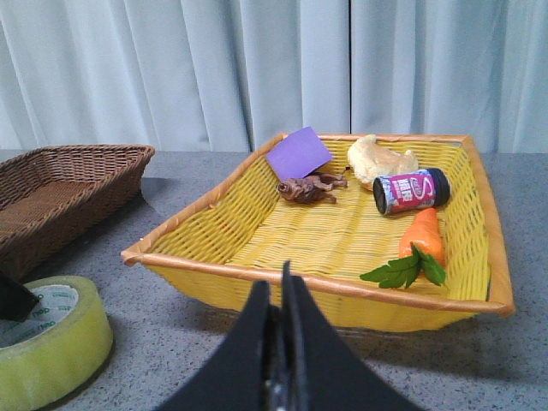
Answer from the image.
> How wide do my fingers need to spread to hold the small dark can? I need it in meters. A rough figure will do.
0.04 metres
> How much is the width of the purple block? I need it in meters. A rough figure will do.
0.08 metres
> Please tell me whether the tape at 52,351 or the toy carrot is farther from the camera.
The toy carrot
